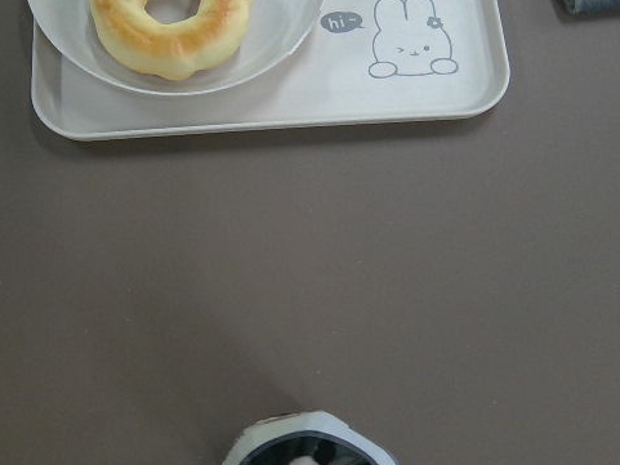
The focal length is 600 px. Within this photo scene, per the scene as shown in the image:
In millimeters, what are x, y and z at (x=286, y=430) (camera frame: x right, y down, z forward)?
(-8, 68, 205)

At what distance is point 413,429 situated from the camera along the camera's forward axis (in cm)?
34.8

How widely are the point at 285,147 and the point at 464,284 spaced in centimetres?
14.0

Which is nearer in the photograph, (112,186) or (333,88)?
(112,186)

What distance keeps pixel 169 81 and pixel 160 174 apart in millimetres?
61

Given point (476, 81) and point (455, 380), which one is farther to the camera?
point (476, 81)

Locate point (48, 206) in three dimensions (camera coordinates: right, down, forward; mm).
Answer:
(-163, -16, 364)

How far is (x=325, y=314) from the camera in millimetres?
361

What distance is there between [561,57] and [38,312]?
378 mm

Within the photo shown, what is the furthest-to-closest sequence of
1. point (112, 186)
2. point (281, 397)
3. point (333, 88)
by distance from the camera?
point (333, 88) → point (112, 186) → point (281, 397)

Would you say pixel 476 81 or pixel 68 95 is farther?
pixel 476 81

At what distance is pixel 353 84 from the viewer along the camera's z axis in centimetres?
40.0

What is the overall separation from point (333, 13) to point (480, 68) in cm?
10.6

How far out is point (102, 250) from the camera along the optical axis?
0.36 m

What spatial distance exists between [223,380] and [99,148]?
166 millimetres

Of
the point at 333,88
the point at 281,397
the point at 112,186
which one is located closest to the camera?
the point at 281,397

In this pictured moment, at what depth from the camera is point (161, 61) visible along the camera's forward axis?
363 millimetres

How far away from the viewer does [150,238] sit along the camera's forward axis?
36.4 centimetres

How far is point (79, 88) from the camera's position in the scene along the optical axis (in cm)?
38.4

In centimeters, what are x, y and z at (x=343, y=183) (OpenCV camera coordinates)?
(2.1, -3.1, 38.3)

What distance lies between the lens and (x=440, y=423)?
1.150ft

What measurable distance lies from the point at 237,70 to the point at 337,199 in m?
0.11

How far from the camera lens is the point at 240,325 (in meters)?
0.35
